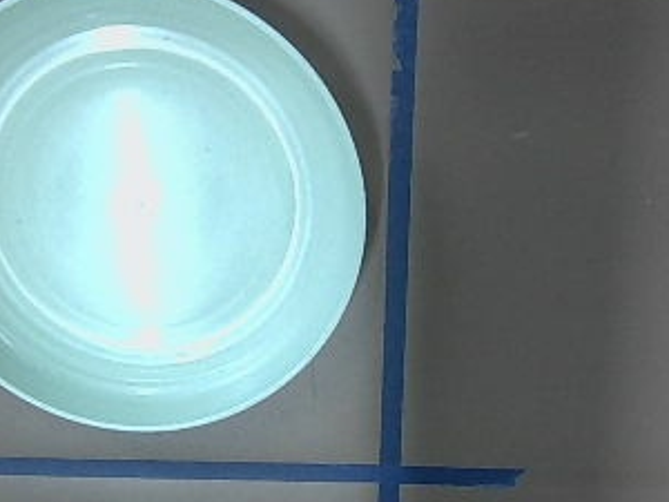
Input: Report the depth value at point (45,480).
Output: Approximately 49.8 centimetres.
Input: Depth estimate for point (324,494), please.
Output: Approximately 49.7 centimetres.
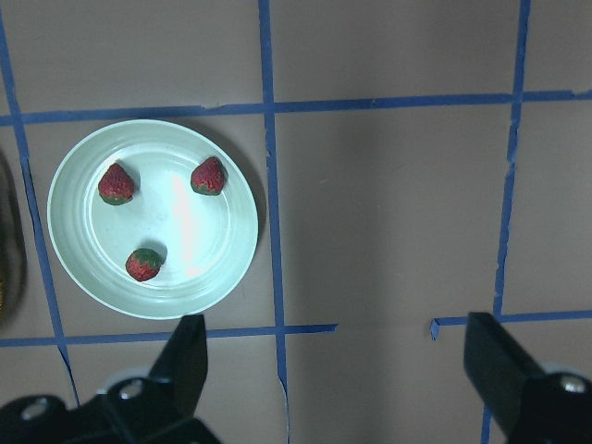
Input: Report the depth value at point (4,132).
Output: Approximately 41.0 centimetres.
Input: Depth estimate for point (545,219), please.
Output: Approximately 44.7 centimetres.
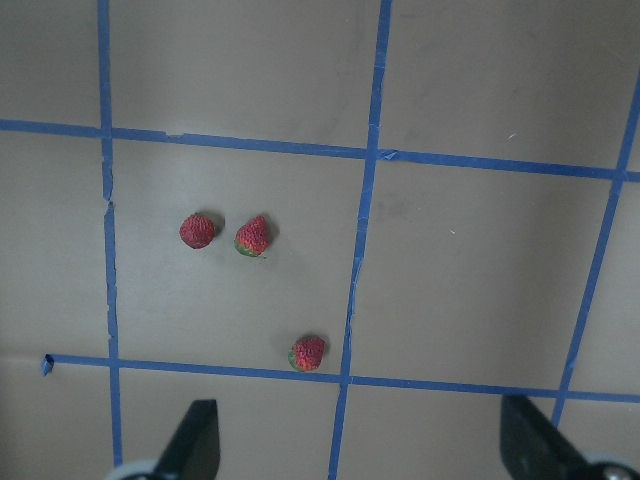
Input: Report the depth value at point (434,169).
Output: Approximately 43.3 centimetres.
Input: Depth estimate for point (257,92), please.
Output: Approximately 41.3 centimetres.
